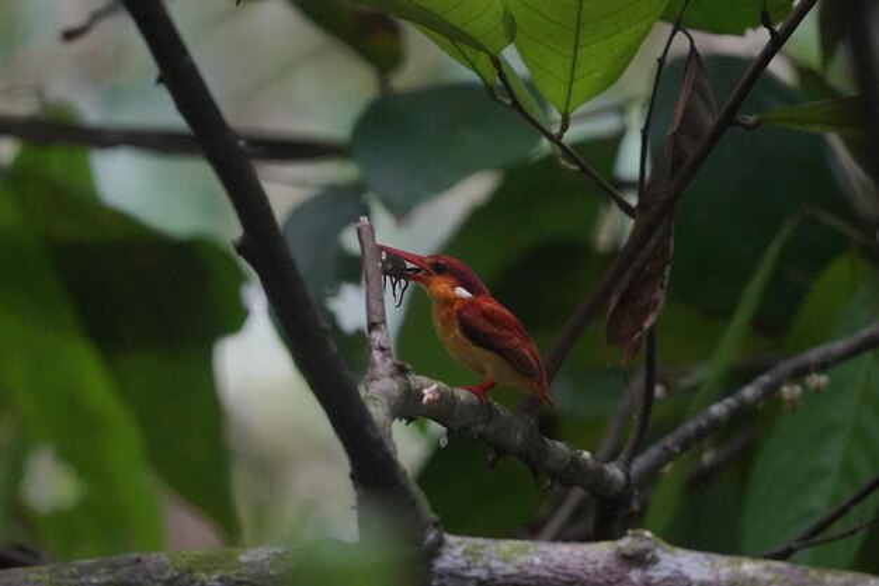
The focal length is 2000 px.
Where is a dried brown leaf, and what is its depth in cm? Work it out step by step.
Pixel: (659, 249)
Opposite edges: (625, 361), (698, 52)
Size in pixels = sqrt((698 - 625)^2 + (361 - 52)^2) = 318 px
Real size ≈ 16.7 cm
Depth = focal length * real size / size in pixels = 2000 * 16.7 / 318 = 105.0 cm
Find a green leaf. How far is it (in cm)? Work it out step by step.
Pixel: (712, 384)
Opposite edges: (650, 530), (794, 218)
Size in pixels = sqrt((794 - 650)^2 + (530 - 218)^2) = 344 px
Real size ≈ 21.9 cm
Depth = focal length * real size / size in pixels = 2000 * 21.9 / 344 = 127.3 cm
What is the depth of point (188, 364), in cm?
167.8
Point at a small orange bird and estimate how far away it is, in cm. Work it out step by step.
Pixel: (475, 325)
Opposite edges: (381, 245), (549, 404)
Size in pixels = sqrt((549 - 381)^2 + (404 - 245)^2) = 231 px
Real size ≈ 12.0 cm
Depth = focal length * real size / size in pixels = 2000 * 12.0 / 231 = 103.9 cm
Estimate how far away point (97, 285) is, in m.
1.724
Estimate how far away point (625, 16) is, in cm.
101.3
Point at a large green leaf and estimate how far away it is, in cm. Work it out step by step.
Pixel: (434, 141)
Opposite edges: (354, 158), (524, 122)
Size in pixels = sqrt((524 - 354)^2 + (158 - 122)^2) = 174 px
Real size ≈ 13.0 cm
Depth = focal length * real size / size in pixels = 2000 * 13.0 / 174 = 149.4 cm
